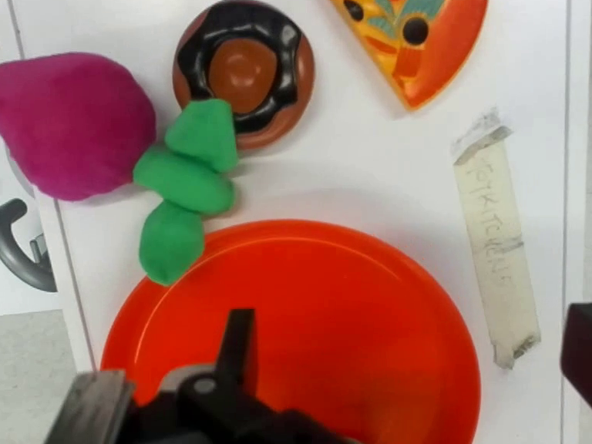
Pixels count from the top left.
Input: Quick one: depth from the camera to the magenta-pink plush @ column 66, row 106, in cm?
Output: 21.7
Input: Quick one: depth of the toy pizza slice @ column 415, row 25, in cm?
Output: 23.4
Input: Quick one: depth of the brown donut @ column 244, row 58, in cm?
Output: 22.9
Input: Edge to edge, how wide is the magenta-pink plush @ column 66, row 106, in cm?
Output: 5.8
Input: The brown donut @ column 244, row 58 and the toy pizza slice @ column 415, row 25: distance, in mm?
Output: 72
